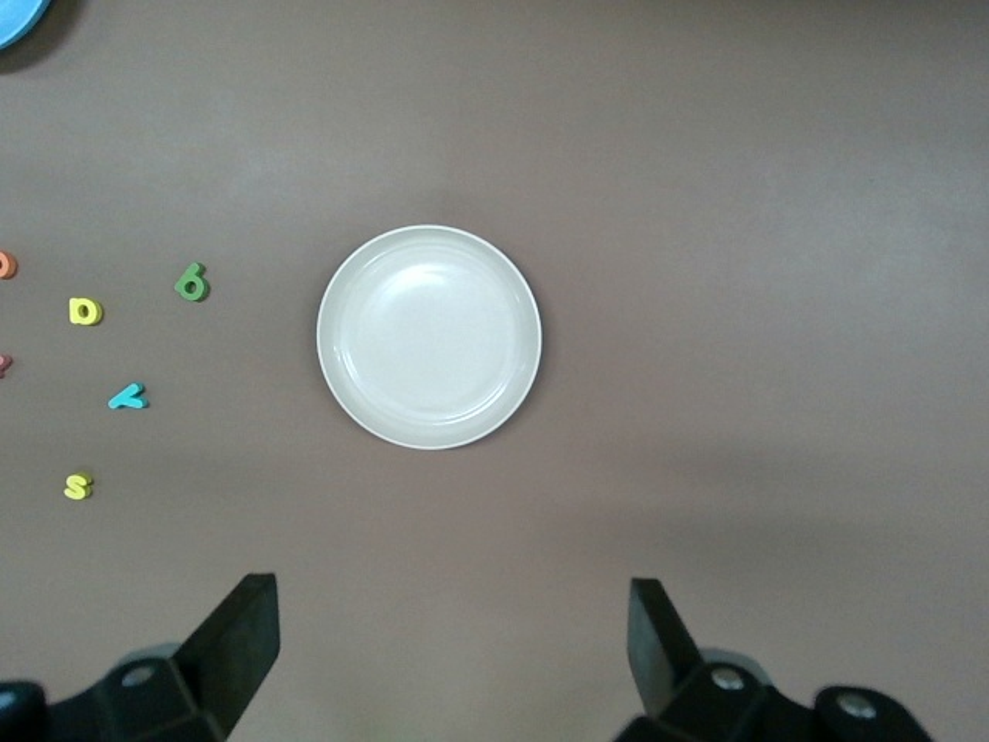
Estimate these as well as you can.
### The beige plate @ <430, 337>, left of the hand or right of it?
left

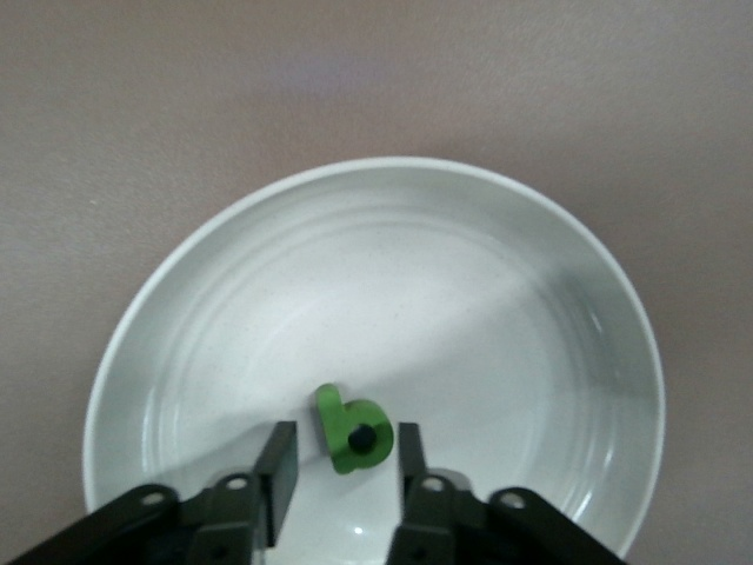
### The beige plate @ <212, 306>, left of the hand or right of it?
left

